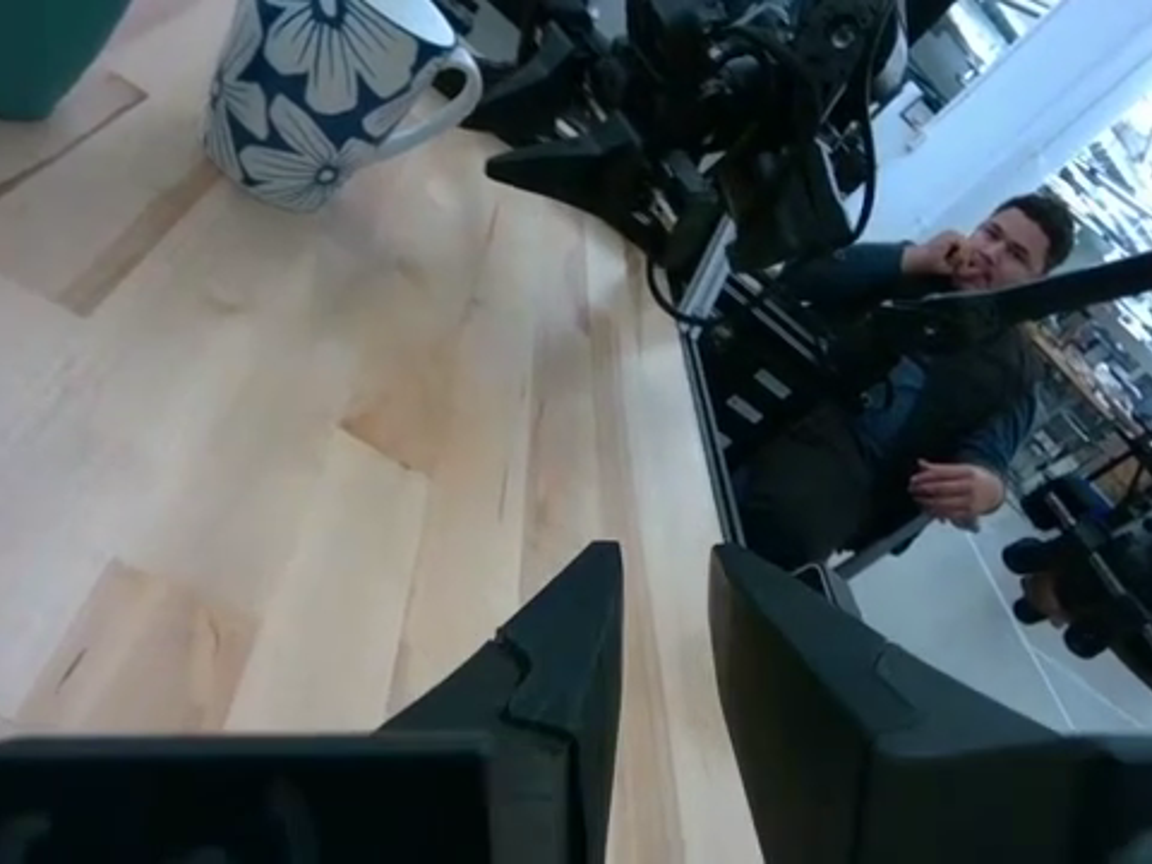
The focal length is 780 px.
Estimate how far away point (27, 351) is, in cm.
23.4
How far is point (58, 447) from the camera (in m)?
0.222
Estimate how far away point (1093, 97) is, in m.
3.372
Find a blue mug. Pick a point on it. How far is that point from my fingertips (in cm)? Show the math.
Where the fingertips would meet: at (669, 576), depth ≈ 11.0 cm
Blue mug: at (332, 63), depth ≈ 31.9 cm
Ahead = object depth - fingertip depth = 31.9 - 11.0 = 20.9 cm
Right of the fingertips ≈ -11.9 cm
Down from the fingertips ≈ -17.5 cm
Distance = √(ahead² + right² + down²) = √(20.9² + (-11.9)² + (-17.5)²) = 29.7 cm
